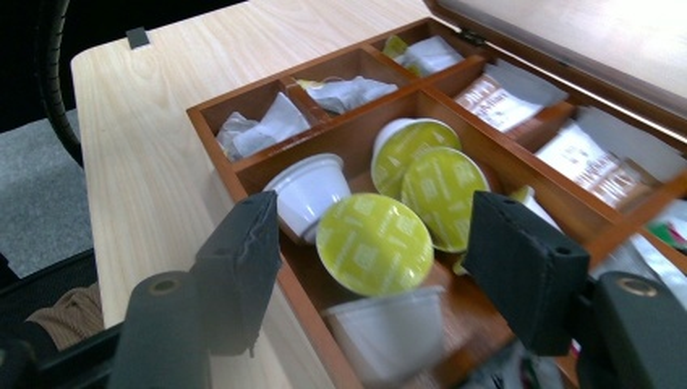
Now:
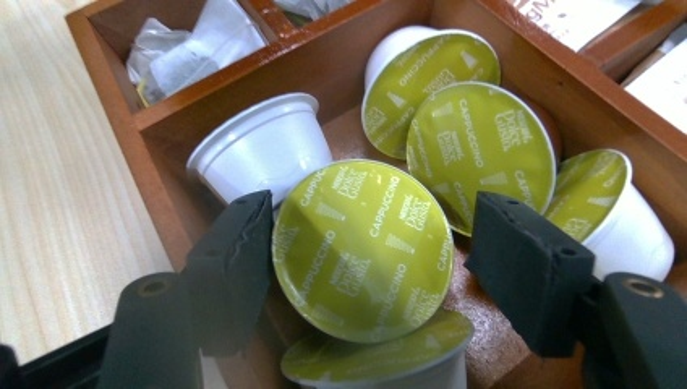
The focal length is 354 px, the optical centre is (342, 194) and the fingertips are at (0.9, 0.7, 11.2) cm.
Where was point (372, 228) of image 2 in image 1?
[379, 231]
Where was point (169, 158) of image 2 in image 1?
[247, 193]
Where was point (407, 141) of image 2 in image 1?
[402, 190]
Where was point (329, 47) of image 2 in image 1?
[351, 129]
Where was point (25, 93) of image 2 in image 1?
[129, 159]
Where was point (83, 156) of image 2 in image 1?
[170, 202]
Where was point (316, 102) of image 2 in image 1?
[342, 161]
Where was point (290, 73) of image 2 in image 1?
[326, 144]
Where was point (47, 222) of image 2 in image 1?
[142, 245]
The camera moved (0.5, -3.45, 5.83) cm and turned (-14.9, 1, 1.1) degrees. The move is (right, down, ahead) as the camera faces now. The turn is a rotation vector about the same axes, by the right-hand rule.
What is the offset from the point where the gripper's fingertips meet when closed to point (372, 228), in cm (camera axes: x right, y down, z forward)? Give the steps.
Match in image 1: (379, 231)
Lens distortion: small
Without the rotation = (379, 231) rotated by (14.9, -1, -1.1) degrees = (373, 138)
Parallax in y = 138 − 228 = -90 px
Pixels from centre = 138 − 194 = -56 px
Depth = (focal length × move down − pixels from centre × move ahead) ÷ parallax = (354 × (-3.45) − (-56) × 5.83) ÷ (-90) = (-1221.3 − (-326.48)) ÷ (-90) = -894.82 ÷ (-90) = 9.9 cm
Right of the camera = (x − centre x) × depth ÷ focal length = (372 − 342) × 9.9 ÷ 354 = 0.8 cm
Down from the camera = (y − centre y) × depth ÷ focal length = (228 − 194) × 9.9 ÷ 354 = 1.0 cm
Offset = (right, down, depth) − fingertips = (0.8, 1.0, 9.9) − (0.9, 0.7, 11.2) = (-0.1, 0.3, -1.3) cm
Between the fingers? yes
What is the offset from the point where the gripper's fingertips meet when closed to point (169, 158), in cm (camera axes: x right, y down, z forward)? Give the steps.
Match in image 1: (247, 193)
Lens distortion: small
Without the rotation = (247, 193) rotated by (14.9, -1, -1.1) degrees = (236, 100)
Parallax in x = 236 − 169 = 67 px
Pixels from centre = 236 − 342 = -106 px
Depth = (focal length × move right − pixels from centre × move ahead) ÷ parallax = (354 × 0.5 − (-106) × 5.83) ÷ 67 = (177 − (-617.98)) ÷ 67 = 794.98 ÷ 67 = 11.9 cm
Right of the camera = (x − centre x) × depth ÷ focal length = (169 − 342) × 11.9 ÷ 354 = -5.8 cm
Down from the camera = (y − centre y) × depth ÷ focal length = (158 − 194) × 11.9 ÷ 354 = -1.2 cm
Offset = (right, down, depth) − fingertips = (-5.8, -1.2, 11.9) − (0.9, 0.7, 11.2) = (-6.7, -1.9, 0.7) cm
Between the fingers? no
